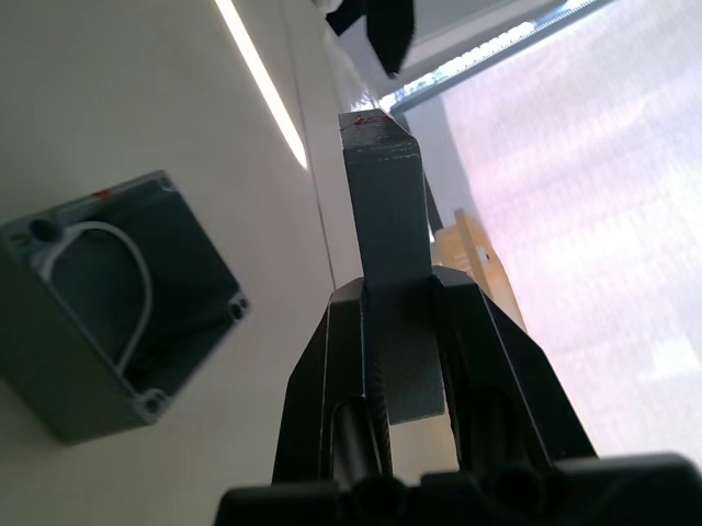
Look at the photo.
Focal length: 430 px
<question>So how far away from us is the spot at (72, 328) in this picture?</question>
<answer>4.4 inches</answer>
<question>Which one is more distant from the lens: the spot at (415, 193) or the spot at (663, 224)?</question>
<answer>The spot at (663, 224)</answer>
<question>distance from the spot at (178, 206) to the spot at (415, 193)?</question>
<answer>4.0 inches</answer>
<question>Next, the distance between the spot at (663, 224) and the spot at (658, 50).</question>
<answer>14.9 inches</answer>
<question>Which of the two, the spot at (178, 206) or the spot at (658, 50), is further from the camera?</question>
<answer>The spot at (658, 50)</answer>
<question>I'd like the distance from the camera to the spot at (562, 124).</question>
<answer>36.8 inches</answer>
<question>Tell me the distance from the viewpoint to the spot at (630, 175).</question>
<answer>34.0 inches</answer>
